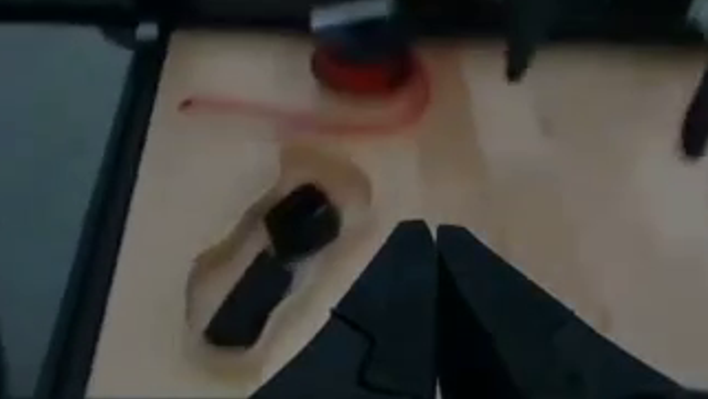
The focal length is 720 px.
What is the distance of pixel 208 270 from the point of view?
0.354 metres

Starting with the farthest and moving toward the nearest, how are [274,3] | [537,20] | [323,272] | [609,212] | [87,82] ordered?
1. [87,82]
2. [274,3]
3. [609,212]
4. [323,272]
5. [537,20]

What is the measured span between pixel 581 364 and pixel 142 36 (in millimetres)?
472

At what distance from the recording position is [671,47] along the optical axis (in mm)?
545

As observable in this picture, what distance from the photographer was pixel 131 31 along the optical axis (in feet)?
1.621

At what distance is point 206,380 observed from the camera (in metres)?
0.326

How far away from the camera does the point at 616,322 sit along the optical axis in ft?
1.198

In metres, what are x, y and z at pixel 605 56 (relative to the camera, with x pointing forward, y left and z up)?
(0.527, -0.188, 0.107)

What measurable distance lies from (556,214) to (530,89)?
116 mm

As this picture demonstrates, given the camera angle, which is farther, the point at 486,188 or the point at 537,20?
the point at 486,188

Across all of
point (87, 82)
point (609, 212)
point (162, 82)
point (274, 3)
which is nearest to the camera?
point (609, 212)

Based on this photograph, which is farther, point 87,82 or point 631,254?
point 87,82

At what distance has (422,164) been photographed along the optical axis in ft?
1.414

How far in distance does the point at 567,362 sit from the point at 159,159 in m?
0.375

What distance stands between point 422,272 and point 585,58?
18.86 inches

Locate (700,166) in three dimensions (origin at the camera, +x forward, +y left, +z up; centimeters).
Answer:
(45.2, -22.0, 2.1)

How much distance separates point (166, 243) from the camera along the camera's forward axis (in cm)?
37.5

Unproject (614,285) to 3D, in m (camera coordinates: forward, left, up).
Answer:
(0.381, -0.137, -0.045)

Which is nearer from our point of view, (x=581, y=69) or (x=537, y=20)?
(x=537, y=20)

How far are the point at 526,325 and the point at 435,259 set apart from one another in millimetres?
20

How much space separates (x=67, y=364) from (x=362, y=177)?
17.5 centimetres

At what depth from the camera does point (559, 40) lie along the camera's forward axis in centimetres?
53.3

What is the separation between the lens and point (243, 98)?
458mm
